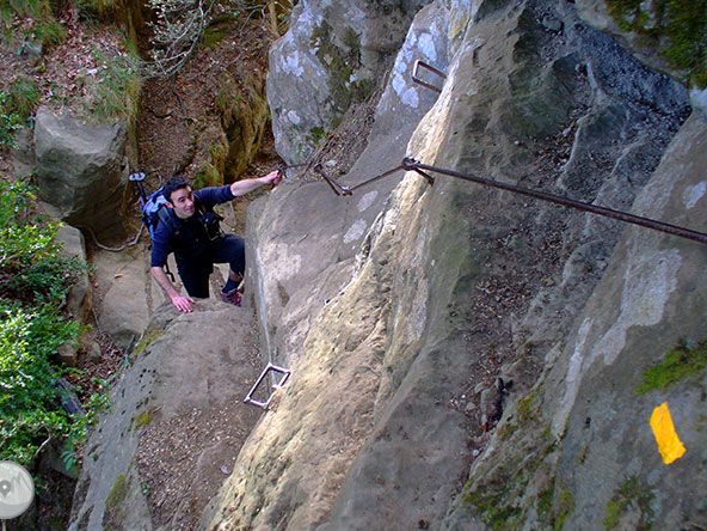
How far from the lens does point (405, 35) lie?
6411 mm

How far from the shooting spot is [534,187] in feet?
8.77

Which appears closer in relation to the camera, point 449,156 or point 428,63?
point 449,156

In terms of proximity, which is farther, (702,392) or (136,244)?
(136,244)

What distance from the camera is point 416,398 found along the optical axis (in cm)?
228

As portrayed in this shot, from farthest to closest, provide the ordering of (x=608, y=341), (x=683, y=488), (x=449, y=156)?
(x=449, y=156)
(x=608, y=341)
(x=683, y=488)

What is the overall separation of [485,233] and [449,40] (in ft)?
8.78

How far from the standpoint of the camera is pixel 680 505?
127 cm

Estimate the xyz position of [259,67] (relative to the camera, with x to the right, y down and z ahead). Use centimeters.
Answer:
(-203, -429, 1228)

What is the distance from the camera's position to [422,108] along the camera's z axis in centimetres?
536

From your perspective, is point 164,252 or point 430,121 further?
point 164,252

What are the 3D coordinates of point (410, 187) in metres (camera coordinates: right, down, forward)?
(0.35, -0.48, 3.48)

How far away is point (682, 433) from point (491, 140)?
1.89 m

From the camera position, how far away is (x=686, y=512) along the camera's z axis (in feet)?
4.12

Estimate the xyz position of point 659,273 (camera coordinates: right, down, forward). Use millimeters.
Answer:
(890, 23, 1629)

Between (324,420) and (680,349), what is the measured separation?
5.74ft

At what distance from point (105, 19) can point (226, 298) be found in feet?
22.1

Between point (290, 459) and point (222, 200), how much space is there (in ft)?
10.9

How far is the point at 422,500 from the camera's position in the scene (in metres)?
2.06

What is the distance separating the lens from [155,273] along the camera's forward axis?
5.59 metres

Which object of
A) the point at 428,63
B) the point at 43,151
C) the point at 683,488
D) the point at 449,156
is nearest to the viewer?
the point at 683,488

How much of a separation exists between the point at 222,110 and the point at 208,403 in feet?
28.0

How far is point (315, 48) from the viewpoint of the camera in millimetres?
7050
